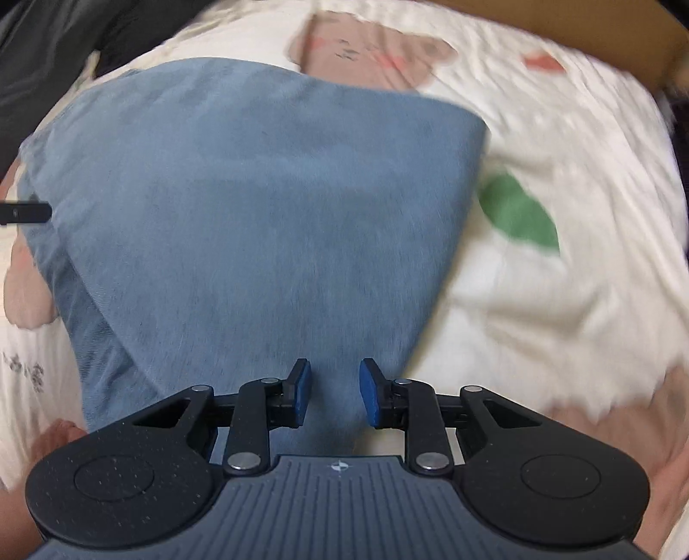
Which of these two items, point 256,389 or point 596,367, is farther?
point 596,367

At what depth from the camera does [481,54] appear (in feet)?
0.89

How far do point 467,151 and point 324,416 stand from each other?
0.595 ft

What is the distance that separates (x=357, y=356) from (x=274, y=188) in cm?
11.7

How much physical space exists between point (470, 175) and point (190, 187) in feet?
0.63

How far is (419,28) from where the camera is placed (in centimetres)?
29.5

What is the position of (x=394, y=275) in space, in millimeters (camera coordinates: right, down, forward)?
(30, -11, 176)

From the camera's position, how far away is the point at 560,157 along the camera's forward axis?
206 mm

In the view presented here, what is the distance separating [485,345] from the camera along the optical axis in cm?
16.2

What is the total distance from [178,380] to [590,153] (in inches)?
14.38

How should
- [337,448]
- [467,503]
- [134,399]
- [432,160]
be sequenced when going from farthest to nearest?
[432,160], [134,399], [337,448], [467,503]

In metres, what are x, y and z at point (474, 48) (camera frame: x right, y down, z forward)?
(0.160, -0.290, 0.274)

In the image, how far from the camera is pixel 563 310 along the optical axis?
6.32 inches

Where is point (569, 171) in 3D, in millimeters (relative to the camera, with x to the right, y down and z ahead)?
(189, -102, 202)

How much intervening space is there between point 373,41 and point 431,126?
7.75 inches

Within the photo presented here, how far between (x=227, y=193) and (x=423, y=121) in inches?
5.63

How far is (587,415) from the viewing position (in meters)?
0.14

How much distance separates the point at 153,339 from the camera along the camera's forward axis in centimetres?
17.1

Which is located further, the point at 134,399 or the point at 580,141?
the point at 580,141

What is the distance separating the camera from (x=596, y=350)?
5.98 inches

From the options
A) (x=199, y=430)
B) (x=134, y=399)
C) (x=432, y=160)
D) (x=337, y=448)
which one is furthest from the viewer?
(x=432, y=160)

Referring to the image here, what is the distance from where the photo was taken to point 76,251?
19.9cm
